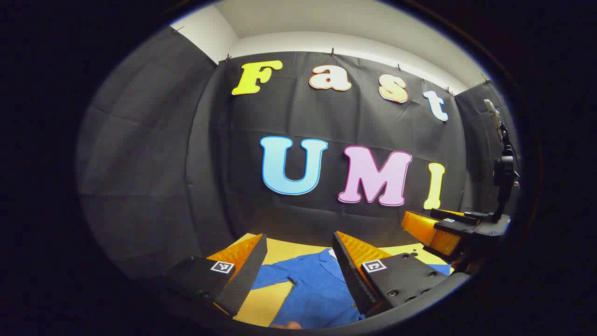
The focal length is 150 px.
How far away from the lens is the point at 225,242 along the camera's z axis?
745mm

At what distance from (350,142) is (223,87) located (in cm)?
83.3

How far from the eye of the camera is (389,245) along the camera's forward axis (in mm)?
671

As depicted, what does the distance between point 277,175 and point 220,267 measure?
63.1 cm

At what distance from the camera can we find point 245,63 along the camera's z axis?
2.291 feet

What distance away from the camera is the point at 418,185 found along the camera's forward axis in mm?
643

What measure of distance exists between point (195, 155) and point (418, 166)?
1.234 m

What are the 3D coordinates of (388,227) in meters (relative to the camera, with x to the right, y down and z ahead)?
(0.507, 0.358, 0.673)

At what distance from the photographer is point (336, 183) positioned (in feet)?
2.253

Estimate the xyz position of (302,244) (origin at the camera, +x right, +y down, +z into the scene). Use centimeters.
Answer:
(2.6, 44.9, 72.2)

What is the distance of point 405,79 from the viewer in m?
0.616

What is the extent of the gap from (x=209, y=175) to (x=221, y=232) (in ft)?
1.288

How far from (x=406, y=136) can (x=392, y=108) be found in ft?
0.676

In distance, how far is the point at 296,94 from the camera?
692 millimetres

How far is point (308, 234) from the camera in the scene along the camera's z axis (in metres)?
0.708

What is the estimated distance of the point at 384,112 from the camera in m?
0.670

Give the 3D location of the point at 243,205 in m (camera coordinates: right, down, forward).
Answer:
(-0.285, 0.203, 0.726)

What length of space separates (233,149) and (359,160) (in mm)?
631
